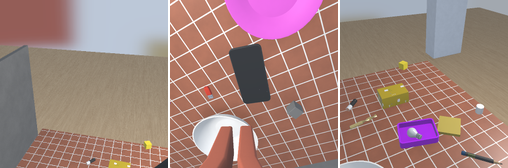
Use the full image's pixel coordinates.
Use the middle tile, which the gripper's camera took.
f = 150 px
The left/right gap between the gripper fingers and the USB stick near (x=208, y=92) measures 9.6 centimetres left.
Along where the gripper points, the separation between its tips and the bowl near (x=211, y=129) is 32.9 centimetres.
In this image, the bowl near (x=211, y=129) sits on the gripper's left.
